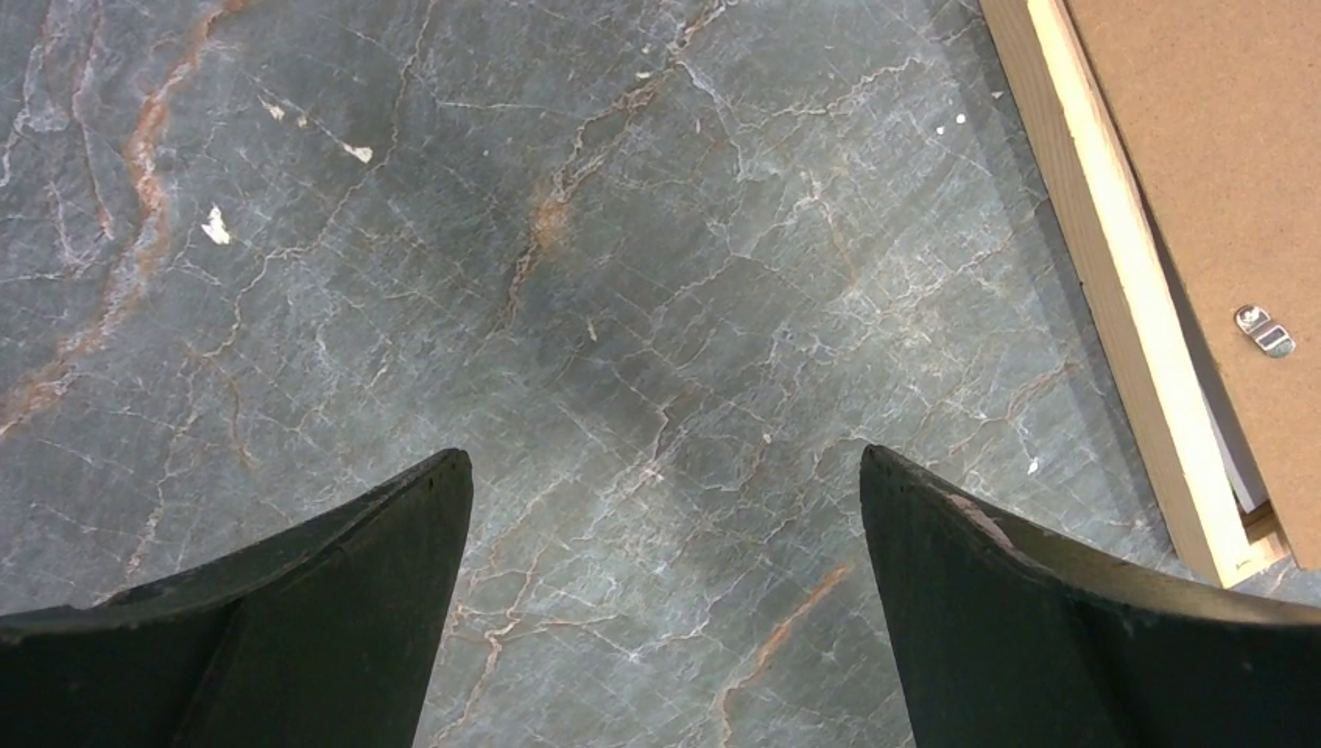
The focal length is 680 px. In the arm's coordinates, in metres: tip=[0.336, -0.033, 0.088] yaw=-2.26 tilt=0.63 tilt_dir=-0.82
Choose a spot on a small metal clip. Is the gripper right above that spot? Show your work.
Small metal clip: pixel (1273, 338)
Going straight down, the gripper lands at: (642, 372)
Offset right in the picture ≈ 0.201 m
Offset up in the picture ≈ 0.012 m
Picture right, in the arm's axes = (cos(yaw), sin(yaw)) = (cos(-2.26), sin(-2.26)) = (-0.636, -0.772)
Picture up, in the arm's axes = (-sin(yaw), cos(yaw)) = (0.772, -0.636)
Move = offset right * picture right + offset up * picture up = 0.201 * (-0.636, -0.772) + 0.012 * (0.772, -0.636) = (-0.119, -0.163) m
New position = tip + move = (0.336, -0.033) + (-0.119, -0.163) = (0.217, -0.196) m
Distance to move = sqrt((-0.119)^2 + (-0.163)^2) = 0.202 m
Lined up (within 0.02 m)? 0.202 >= 0.02, so no
